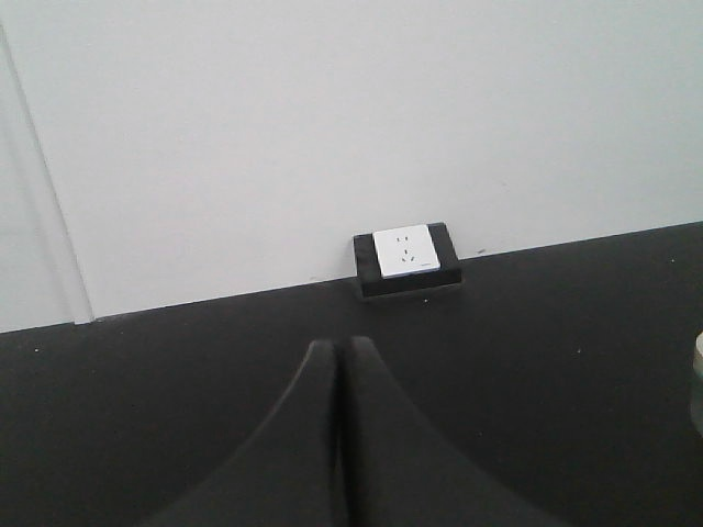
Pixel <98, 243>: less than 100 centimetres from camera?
Yes

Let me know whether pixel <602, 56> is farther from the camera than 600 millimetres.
Yes

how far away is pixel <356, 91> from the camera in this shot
Approx. 76.4 centimetres

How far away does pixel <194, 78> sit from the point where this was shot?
Approx. 74.2 centimetres

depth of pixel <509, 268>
Approx. 79.7 centimetres

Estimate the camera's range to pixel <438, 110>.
Approx. 78.1 centimetres

